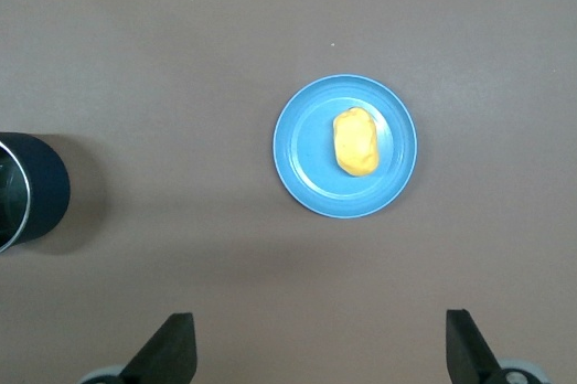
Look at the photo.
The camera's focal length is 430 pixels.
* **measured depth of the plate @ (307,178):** 60 cm
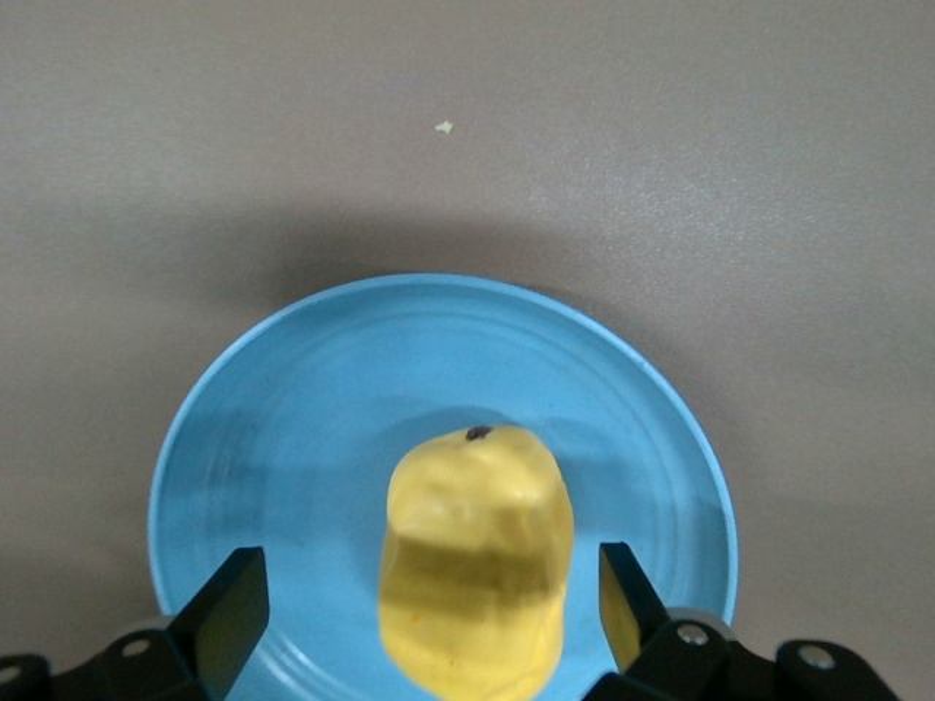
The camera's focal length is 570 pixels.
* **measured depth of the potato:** 15 cm
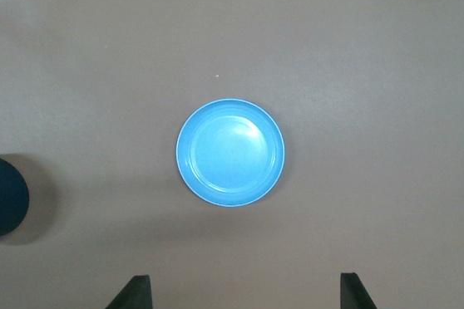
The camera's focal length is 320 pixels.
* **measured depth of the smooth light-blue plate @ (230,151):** 60 cm
